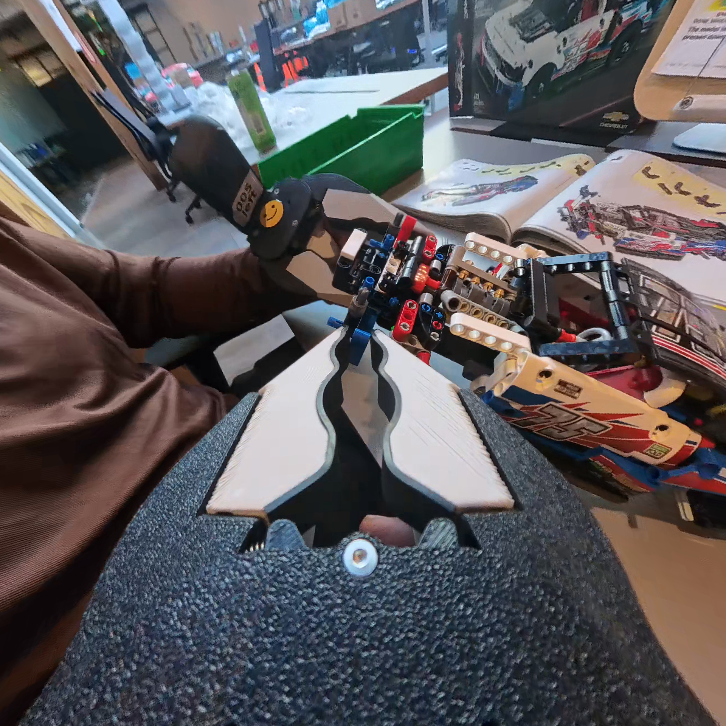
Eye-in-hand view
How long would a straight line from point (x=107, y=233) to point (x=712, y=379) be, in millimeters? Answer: ~4961 millimeters
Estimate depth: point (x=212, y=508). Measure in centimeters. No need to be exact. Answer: It's 6 centimeters away.
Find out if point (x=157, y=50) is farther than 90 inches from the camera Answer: yep
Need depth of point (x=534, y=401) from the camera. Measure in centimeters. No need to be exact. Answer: The depth is 14 centimeters.
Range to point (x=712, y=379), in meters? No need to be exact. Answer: Roughly 0.13 meters.
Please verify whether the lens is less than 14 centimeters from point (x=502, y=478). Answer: yep
